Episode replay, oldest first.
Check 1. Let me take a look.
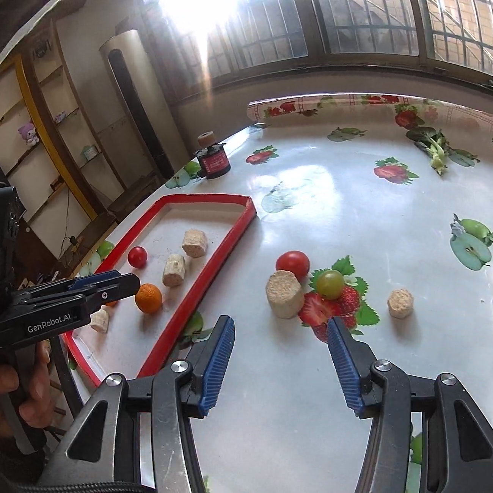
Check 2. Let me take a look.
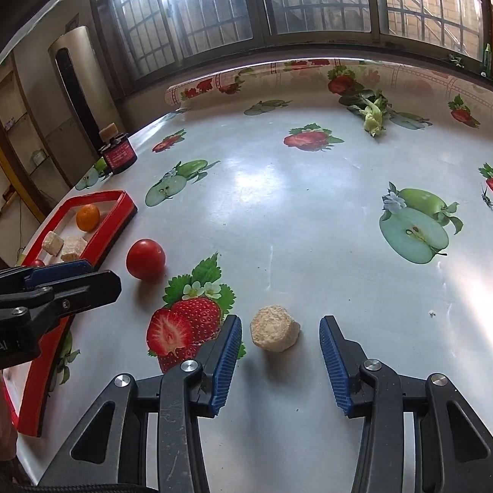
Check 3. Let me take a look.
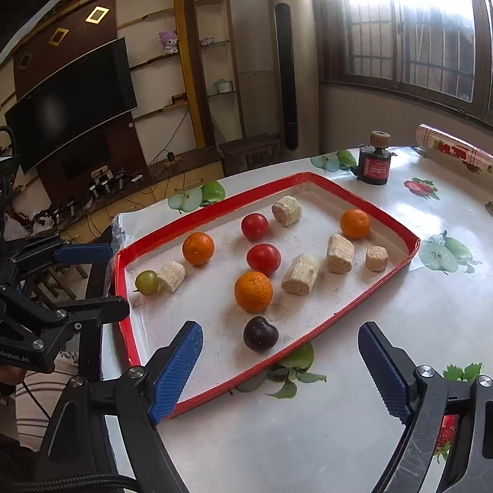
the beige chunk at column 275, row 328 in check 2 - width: 1.0 inches
